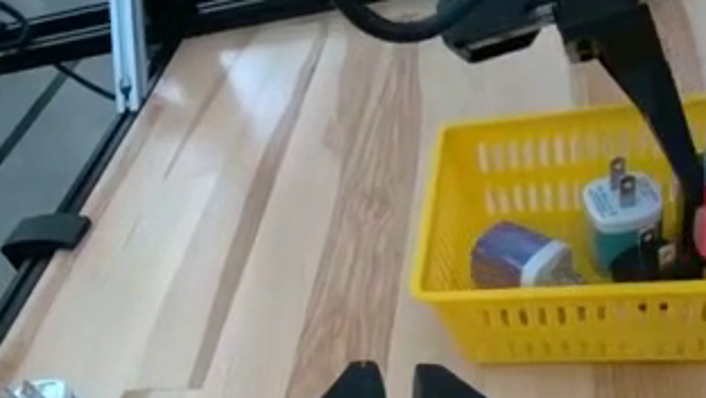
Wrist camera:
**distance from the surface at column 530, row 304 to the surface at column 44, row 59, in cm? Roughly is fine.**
about 59 cm

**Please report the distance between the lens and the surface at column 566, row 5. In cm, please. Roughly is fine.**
about 26 cm

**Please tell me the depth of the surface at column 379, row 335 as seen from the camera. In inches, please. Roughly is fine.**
about 13 in

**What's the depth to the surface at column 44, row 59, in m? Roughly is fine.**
about 0.70 m

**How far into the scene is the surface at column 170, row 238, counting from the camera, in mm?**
about 443 mm

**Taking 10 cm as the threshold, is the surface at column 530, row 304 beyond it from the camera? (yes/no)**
yes

